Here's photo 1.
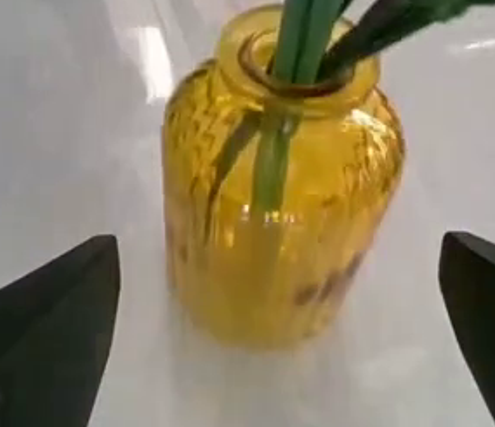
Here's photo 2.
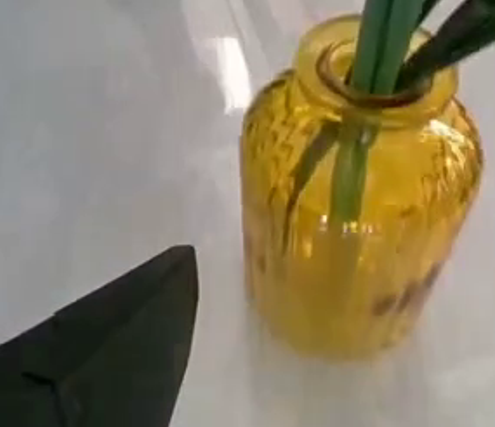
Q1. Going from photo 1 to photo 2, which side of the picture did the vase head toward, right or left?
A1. right

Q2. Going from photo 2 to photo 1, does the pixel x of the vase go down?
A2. yes

